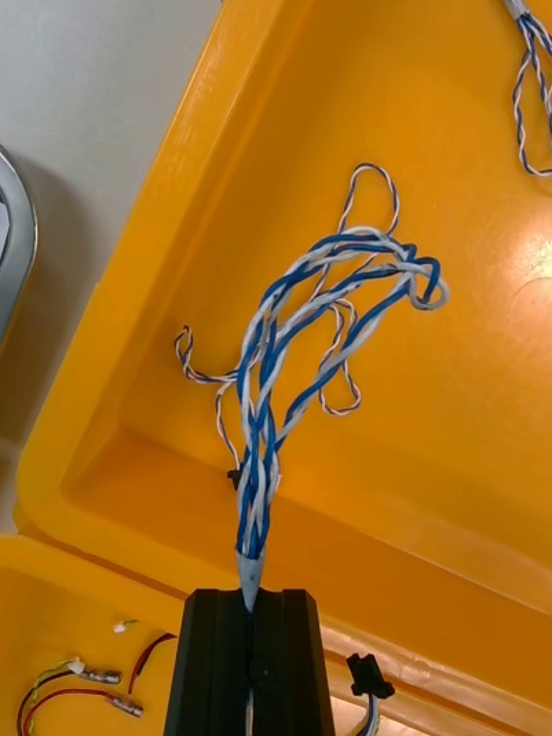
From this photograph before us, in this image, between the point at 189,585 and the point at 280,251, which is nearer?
the point at 189,585

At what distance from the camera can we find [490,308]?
24.3 centimetres

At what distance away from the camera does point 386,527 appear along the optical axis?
0.274 metres

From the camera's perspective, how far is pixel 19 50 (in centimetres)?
20.6

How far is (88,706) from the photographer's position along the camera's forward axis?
0.299 m

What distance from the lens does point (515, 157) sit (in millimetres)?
225

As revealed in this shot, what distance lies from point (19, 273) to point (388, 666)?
8.22 inches

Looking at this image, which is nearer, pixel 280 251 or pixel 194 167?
pixel 194 167

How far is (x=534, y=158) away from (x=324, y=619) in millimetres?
204

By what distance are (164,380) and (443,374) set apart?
12.7 cm

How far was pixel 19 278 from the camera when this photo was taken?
0.200m

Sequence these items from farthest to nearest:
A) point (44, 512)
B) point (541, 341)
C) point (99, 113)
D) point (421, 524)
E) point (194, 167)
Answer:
point (421, 524) → point (541, 341) → point (99, 113) → point (44, 512) → point (194, 167)

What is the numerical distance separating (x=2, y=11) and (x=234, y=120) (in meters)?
0.124

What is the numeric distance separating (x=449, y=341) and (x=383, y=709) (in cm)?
15.5

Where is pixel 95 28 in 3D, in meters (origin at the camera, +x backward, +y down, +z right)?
(-0.205, -0.135, -0.072)

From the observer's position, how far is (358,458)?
0.262 meters

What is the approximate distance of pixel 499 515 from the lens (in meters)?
0.275

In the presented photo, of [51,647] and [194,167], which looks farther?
[51,647]

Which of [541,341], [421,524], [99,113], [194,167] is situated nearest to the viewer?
[194,167]

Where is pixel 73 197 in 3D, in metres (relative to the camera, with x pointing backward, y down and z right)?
(-0.224, -0.073, -0.086)

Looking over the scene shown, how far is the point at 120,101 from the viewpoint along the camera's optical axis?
0.701ft

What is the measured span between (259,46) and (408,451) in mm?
185

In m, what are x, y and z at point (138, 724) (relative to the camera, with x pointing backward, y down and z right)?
(-0.304, 0.197, -0.076)
